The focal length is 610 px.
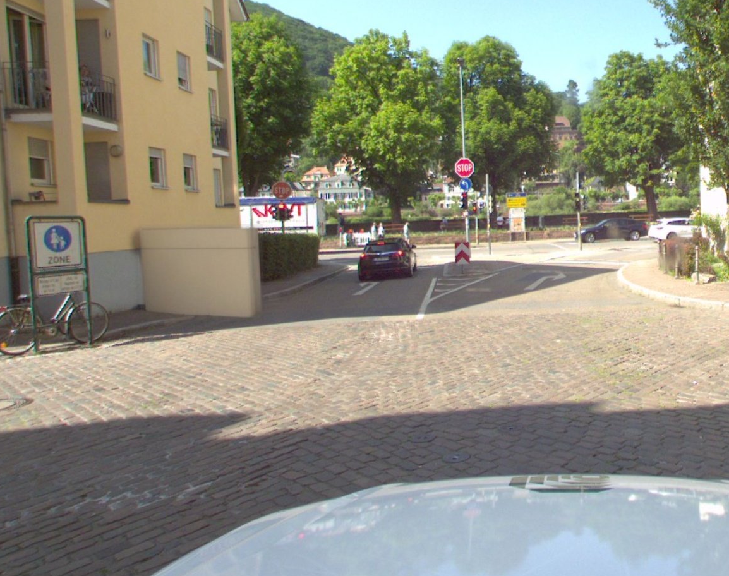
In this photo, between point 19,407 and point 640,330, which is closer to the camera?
point 19,407

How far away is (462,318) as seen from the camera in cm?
1092

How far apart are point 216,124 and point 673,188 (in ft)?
124

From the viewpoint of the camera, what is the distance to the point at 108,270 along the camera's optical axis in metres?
15.9

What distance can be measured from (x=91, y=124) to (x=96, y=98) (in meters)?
0.68

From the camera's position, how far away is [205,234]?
20.1 metres

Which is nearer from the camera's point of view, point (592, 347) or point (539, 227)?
point (592, 347)

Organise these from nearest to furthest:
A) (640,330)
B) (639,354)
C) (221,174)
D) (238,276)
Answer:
(639,354), (640,330), (238,276), (221,174)

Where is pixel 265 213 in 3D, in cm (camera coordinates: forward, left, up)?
(4046, 543, 454)

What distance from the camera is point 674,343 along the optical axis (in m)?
7.07

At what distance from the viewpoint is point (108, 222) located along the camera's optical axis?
51.8ft

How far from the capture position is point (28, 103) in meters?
15.8

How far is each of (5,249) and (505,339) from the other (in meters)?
11.0

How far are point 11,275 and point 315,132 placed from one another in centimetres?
3323

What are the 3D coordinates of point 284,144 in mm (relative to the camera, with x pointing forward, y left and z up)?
(48986, 5350, 10607)

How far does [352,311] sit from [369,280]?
28.0 ft

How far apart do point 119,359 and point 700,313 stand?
875 cm

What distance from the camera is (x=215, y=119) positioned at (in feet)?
78.9

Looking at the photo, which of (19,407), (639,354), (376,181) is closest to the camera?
(639,354)

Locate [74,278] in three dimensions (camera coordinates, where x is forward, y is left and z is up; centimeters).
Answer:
(1211, 449, 22)

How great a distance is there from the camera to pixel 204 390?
23.4ft

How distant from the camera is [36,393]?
7991mm

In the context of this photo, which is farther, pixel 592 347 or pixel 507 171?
pixel 507 171
